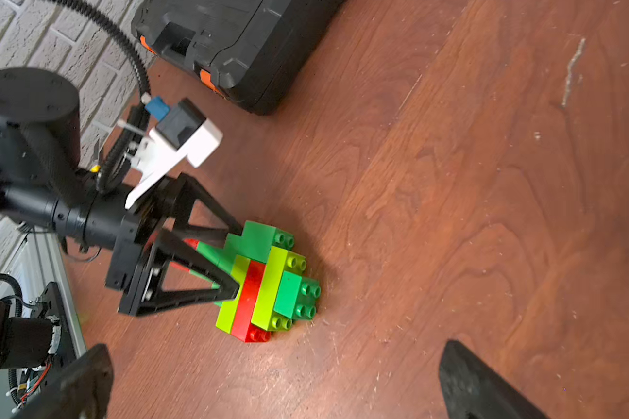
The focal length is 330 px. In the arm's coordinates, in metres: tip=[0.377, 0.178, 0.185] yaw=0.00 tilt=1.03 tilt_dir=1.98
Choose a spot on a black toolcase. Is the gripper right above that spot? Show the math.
Black toolcase: at (281, 6)
Where the gripper would land: (418, 351)
Error right in the picture ≈ -0.070 m
Error up in the picture ≈ 0.296 m
Picture right, in the arm's axes = (cos(yaw), sin(yaw)) = (cos(0.00), sin(0.00)) = (1.000, 0.000)
Picture up, in the arm's axes = (-sin(yaw), cos(yaw)) = (0.000, 1.000)
Move = error right × picture right + error up × picture up = -0.070 × (1.000, 0.000) + 0.296 × (0.000, 1.000) = (-0.070, 0.296) m
New position = tip + move = (0.377, 0.178) + (-0.070, 0.296) = (0.307, 0.474) m
Distance to move = √((-0.070)² + 0.296²) = 0.304 m
Lined up (within 0.02 m)? 0.304 ≥ 0.02, so no
